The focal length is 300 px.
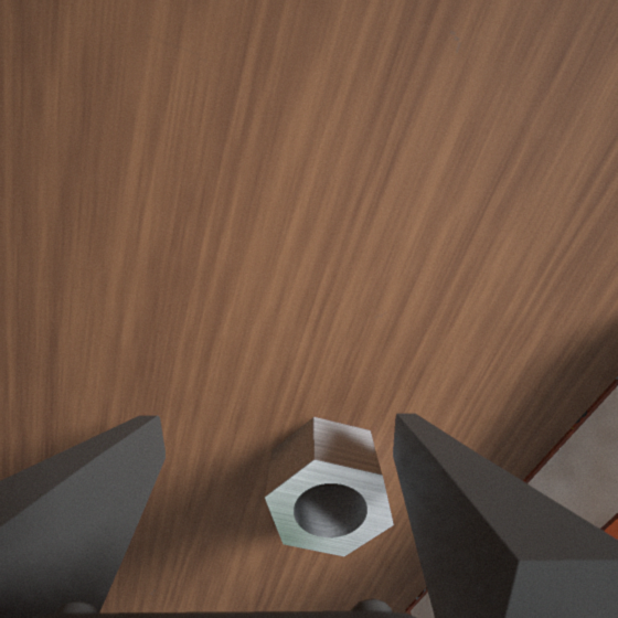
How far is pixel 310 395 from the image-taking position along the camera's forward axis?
0.109 metres

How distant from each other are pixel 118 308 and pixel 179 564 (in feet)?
0.404

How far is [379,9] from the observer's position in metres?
0.074

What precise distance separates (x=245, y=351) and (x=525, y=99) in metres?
0.109

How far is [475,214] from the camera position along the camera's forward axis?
3.52 inches

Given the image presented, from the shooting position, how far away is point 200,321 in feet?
0.328

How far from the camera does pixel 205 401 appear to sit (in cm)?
11.0

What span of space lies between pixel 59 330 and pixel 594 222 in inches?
6.79

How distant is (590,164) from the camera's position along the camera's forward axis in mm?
85

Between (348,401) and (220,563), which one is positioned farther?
(220,563)

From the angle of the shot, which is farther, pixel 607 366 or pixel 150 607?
pixel 150 607

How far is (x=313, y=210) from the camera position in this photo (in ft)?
0.292

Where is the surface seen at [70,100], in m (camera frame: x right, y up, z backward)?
(-0.064, 0.055, -0.080)

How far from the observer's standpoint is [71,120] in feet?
0.268

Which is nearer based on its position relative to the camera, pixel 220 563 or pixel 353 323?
pixel 353 323

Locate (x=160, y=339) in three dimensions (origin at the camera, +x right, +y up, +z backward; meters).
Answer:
(-0.050, -0.010, -0.102)

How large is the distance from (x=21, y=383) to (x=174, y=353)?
5.8cm

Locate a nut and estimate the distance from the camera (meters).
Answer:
(327, 505), 0.114 meters
